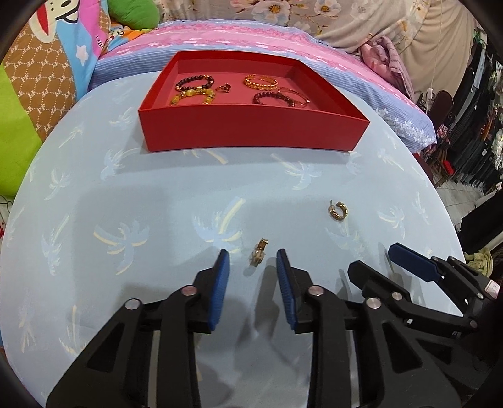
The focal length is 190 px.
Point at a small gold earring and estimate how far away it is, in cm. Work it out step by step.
Position in the image: (258, 256)
Edge pixels: (253, 265), (266, 239)
Apparent span = √((266 - 253)² + (265 - 239)²) = 29 px
Physical span ≈ 2.0 cm
Distance = focal length · physical span / apparent span = 190 · 2.0 / 29 = 13.1 cm
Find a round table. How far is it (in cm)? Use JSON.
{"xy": [157, 188], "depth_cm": 14.8}
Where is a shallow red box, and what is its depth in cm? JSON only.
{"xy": [251, 132], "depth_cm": 17.3}
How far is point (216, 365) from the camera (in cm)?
8.7
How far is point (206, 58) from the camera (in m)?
0.276
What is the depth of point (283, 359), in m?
0.094
